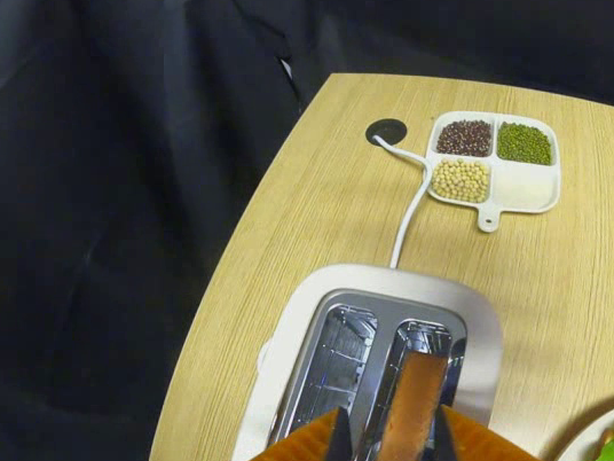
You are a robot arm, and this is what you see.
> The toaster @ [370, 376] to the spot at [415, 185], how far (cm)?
30.9 centimeters.
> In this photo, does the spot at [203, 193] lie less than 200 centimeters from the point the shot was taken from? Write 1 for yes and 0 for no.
1
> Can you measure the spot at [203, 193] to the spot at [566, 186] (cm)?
76.7 centimeters.
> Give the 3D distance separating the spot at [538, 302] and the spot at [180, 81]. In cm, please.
76.0 centimeters.
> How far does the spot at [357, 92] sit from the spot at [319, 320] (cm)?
50.3 centimeters.
